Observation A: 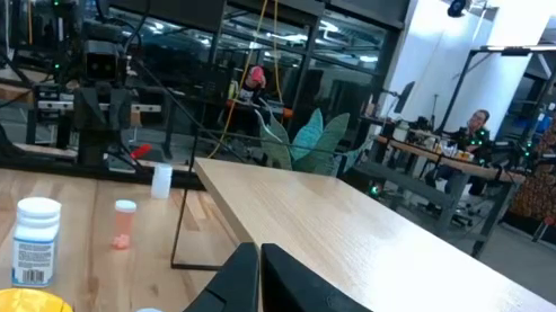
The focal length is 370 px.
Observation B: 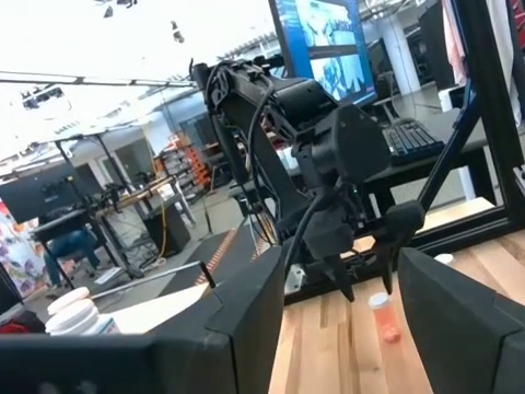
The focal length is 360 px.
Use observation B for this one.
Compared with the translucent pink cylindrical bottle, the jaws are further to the left in the image.
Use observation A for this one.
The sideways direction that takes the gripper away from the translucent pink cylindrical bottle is right.
